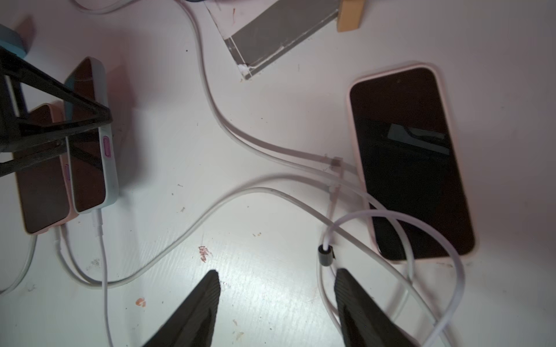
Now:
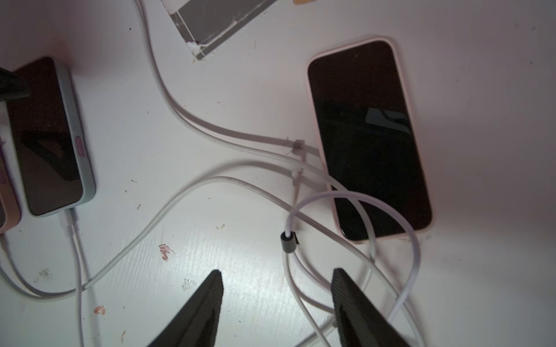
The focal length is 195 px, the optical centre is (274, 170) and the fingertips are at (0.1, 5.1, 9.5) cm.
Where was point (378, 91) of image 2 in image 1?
[419, 114]
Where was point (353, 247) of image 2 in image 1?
[390, 266]
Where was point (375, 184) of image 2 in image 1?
[414, 205]
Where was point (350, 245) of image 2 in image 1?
[388, 264]
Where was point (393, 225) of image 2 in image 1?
[432, 248]
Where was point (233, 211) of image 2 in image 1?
[271, 220]
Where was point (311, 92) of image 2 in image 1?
[352, 113]
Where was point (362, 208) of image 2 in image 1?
[400, 228]
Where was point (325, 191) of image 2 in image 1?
[364, 209]
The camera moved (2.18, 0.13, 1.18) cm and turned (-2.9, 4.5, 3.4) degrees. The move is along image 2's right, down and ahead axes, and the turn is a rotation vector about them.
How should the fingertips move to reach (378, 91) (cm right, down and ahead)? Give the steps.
Match in image 1: (419, 114)
Lens distortion: small
Corrected for the turn = (419, 114) rotated by (2.9, -4.5, -3.4) degrees = (395, 99)
Parallax in x = 395 - 378 = 17 px
Pixels from centre = 395 - 274 = 121 px
Depth = (focal length · move right - pixels from centre · move ahead) / parallax = (195 · 2.18 - 121 · 1.18) / 17 = (425.1 - 142.78) / 17 = 282.32 / 17 = 16.6 cm
Right of the camera ≈ 8.9 cm
Down from the camera ≈ -6.2 cm
Offset = (right, down, depth) - fingertips = (8.9, -6.2, 16.6) - (0.1, 5.1, 9.5) = (8.8, -11.3, 7.1) cm
Would closing now pinch that exact spot? no
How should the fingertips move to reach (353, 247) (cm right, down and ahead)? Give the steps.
Match in image 1: (390, 266)
Lens distortion: small
Corrected for the turn = (390, 266) rotated by (2.9, -4.5, -3.4) degrees = (373, 244)
Parallax in x = 373 - 353 = 20 px
Pixels from centre = 373 - 274 = 99 px
Depth = (focal length · move right - pixels from centre · move ahead) / parallax = (195 · 2.18 - 99 · 1.18) / 20 = (425.1 - 116.82) / 20 = 308.28 / 20 = 15.4 cm
Right of the camera ≈ 6.2 cm
Down from the camera ≈ 5.7 cm
Offset = (right, down, depth) - fingertips = (6.2, 5.7, 15.4) - (0.1, 5.1, 9.5) = (6.1, 0.6, 5.9) cm
Would closing now pinch that exact spot? no
